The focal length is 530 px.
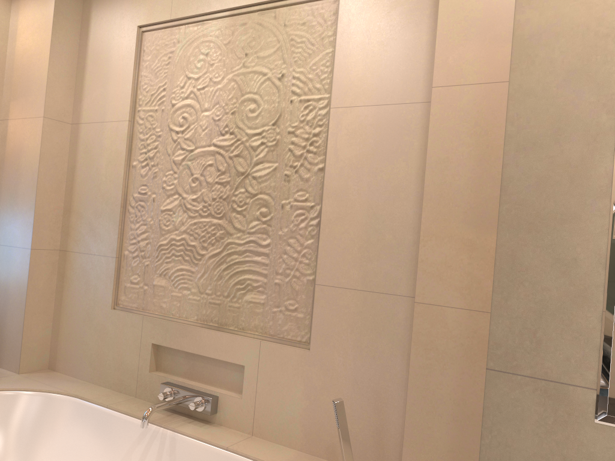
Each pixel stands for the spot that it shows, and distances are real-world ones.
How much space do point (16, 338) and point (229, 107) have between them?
1537 millimetres

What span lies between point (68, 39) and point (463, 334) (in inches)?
92.8

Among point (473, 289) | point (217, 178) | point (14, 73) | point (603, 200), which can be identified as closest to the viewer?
point (603, 200)

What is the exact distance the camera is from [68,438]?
7.33ft

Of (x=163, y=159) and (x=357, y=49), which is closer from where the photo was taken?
(x=357, y=49)

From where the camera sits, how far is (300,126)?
2.02 meters

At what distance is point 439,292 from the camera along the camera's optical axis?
1.53m

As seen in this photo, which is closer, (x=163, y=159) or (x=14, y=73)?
(x=163, y=159)

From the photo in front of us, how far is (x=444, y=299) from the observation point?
1525 millimetres

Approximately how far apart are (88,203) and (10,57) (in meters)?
0.90

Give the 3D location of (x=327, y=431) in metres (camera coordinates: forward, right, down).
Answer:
(1.86, 0.07, 0.70)

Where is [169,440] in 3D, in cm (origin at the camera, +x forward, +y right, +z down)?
(201, -52, 79)

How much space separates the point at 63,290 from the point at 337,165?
160cm

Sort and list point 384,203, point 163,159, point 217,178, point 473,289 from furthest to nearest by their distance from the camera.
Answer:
point 163,159 → point 217,178 → point 384,203 → point 473,289

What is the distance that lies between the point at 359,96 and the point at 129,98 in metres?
1.19

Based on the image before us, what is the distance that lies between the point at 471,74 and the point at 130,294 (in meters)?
1.74

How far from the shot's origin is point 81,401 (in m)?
2.29

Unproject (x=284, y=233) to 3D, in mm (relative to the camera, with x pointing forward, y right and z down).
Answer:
(2025, -88, 10)

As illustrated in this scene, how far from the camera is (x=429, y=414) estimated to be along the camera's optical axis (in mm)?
1526

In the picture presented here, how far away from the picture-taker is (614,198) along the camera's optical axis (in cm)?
66

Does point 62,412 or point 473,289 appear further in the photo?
point 62,412

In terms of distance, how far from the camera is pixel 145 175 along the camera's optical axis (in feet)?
7.99

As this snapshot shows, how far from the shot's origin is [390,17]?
1830mm
